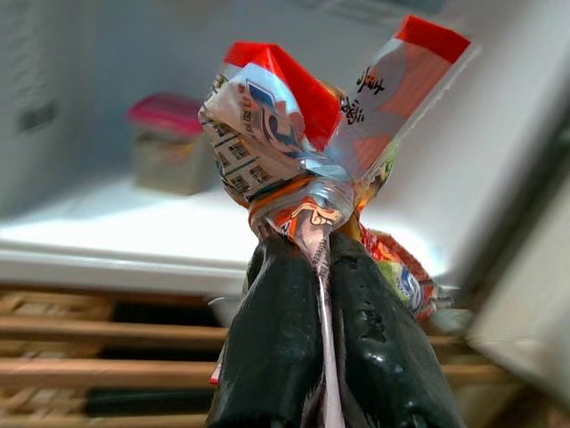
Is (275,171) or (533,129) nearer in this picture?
(275,171)

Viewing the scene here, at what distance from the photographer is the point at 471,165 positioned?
0.286 metres

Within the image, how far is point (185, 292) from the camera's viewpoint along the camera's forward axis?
10.32 inches

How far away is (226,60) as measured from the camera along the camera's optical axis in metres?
0.090

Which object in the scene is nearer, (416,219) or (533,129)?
(533,129)

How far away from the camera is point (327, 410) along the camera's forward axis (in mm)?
60

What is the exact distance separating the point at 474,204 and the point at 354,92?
23.2 centimetres

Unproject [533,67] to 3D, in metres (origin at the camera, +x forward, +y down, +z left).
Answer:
(0.244, -0.097, -0.168)

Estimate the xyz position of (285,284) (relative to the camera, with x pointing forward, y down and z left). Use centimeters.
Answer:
(6.6, 1.4, 0.0)

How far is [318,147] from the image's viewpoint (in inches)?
3.71

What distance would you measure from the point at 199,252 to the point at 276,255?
193 mm

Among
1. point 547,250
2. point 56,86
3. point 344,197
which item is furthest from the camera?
point 56,86

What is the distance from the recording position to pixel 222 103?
8.9 centimetres

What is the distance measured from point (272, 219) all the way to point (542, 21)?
0.265 m

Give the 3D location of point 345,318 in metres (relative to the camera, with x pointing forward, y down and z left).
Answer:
(0.063, 0.019, -0.010)

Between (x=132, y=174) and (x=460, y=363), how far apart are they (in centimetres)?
30.6

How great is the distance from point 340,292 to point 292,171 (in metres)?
0.038

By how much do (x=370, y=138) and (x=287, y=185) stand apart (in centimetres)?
2.5

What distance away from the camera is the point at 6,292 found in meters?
0.244

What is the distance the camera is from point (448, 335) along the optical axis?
288 millimetres

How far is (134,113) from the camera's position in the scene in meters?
0.290

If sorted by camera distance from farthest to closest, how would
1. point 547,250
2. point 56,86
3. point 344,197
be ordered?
point 56,86 > point 547,250 > point 344,197
